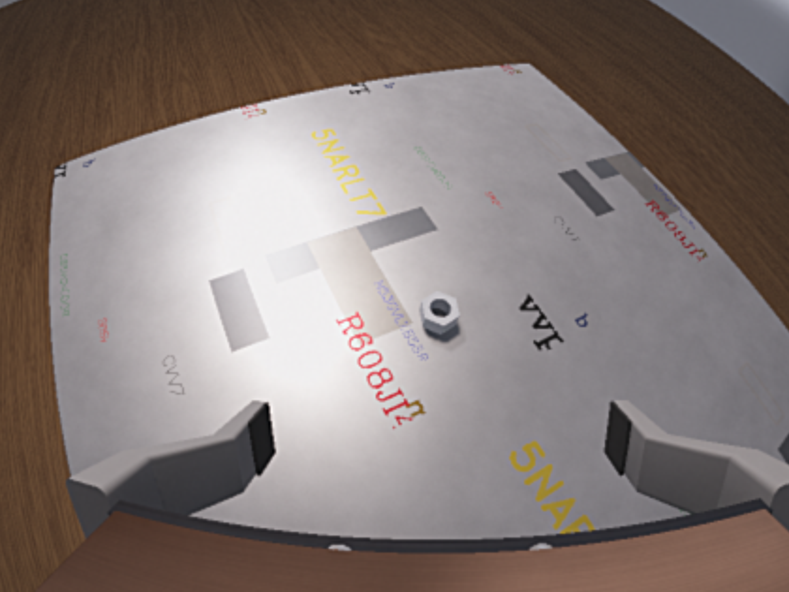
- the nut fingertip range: 211 mm
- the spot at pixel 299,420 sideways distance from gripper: 91 mm to the left
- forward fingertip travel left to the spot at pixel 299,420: 136 mm
